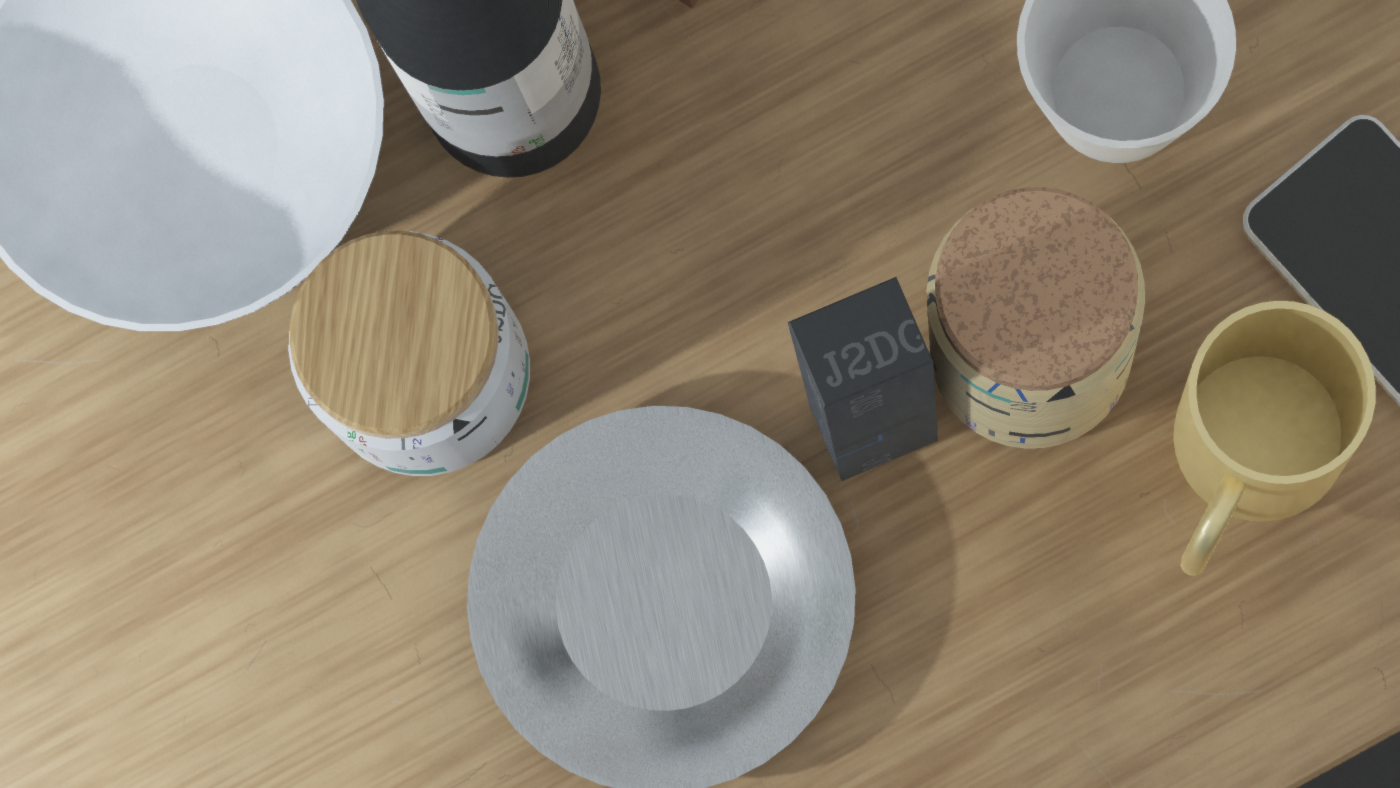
Prompt: Estimate the camera's range to the spot at (1346, 693). Round it.
Response: The spot at (1346, 693) sits about 1.5 m away.

Prompt: Is the jar at pixel (409, 352) more distant from the camera than 0.8 m?
Response: yes

Prompt: The spot at (1346, 693) and the cup at pixel (1125, 69): distance? Round it.
Response: I get 0.3 m.

Prompt: How far is the box at pixel (867, 378) from where the picture was taken? Round it.
Response: 1.4 m.

Prompt: Between the spot at (698, 267) and the box at pixel (867, 378), what's the distance? Round it.
Response: About 0.2 m apart.

Prompt: From the camera, how far is the cup at pixel (1125, 69)? Round it.
Response: The cup at pixel (1125, 69) sits about 1.6 m away.

Prompt: Under 0.9 m from the camera, the plate at pixel (661, 599)?
Response: no

Prompt: From the camera, how far is the spot at (193, 250)? Round it.
Response: Maybe 1.6 m.

